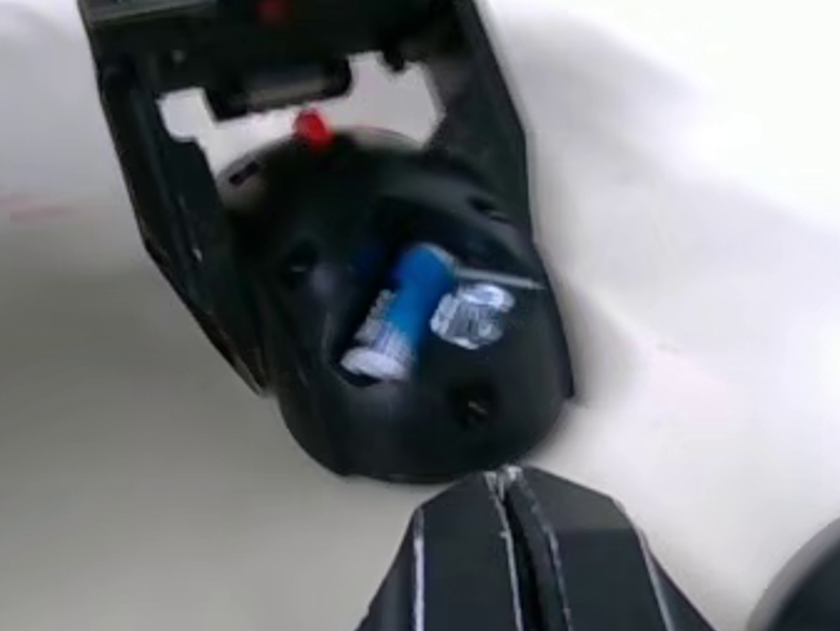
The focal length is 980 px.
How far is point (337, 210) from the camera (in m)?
0.197
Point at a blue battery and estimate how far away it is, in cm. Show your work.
Pixel: (390, 337)
Endpoints: (370, 377), (440, 251)
Size in pixels = sqrt((440 - 370)^2 + (377 - 251)^2) = 144 px
Real size ≈ 2.9 cm
Distance from the camera = focal length * real size / size in pixels = 980 * 2.9 / 144 = 19.7 cm
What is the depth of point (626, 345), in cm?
20.1
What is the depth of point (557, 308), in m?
0.193
